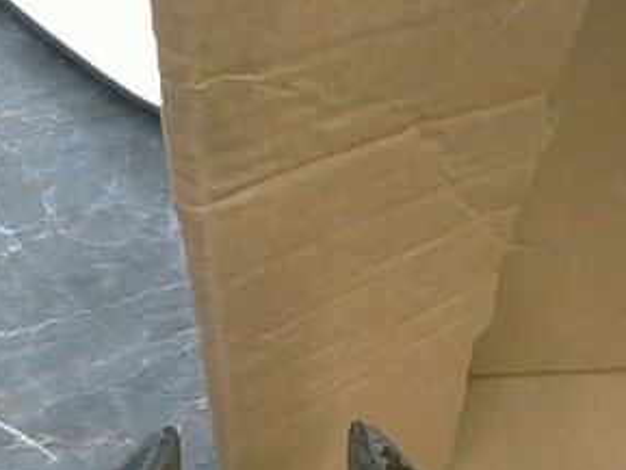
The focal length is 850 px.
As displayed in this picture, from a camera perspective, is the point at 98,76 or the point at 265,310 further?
the point at 98,76

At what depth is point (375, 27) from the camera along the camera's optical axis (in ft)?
0.37

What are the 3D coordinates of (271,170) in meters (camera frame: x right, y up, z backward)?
(-0.006, 0.009, -0.117)

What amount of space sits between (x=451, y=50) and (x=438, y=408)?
9.0 cm

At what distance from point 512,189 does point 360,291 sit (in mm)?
31

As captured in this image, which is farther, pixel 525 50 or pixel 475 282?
pixel 475 282

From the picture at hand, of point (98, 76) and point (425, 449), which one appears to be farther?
point (98, 76)

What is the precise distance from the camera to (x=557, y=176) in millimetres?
179

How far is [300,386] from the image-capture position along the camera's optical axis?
0.15 m

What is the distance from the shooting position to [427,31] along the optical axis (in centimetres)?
11.6

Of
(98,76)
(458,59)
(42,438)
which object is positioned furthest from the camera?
(98,76)

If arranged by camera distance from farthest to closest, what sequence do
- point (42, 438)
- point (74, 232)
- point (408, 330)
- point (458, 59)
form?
point (74, 232), point (42, 438), point (408, 330), point (458, 59)

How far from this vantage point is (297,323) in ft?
0.46

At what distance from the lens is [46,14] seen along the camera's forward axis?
32.5cm

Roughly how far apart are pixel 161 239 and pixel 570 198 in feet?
0.46

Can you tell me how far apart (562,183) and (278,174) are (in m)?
0.08

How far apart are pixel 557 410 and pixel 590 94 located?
9.7 cm

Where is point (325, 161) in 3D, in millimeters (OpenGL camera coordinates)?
(2, 10, -121)

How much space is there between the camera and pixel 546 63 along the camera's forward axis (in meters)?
0.13

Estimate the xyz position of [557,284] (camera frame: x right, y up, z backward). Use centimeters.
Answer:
(5.8, -1.2, -20.4)

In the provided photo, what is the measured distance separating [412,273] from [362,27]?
0.166 feet

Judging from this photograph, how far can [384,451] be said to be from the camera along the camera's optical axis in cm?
13.2

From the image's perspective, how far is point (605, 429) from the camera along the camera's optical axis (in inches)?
8.80
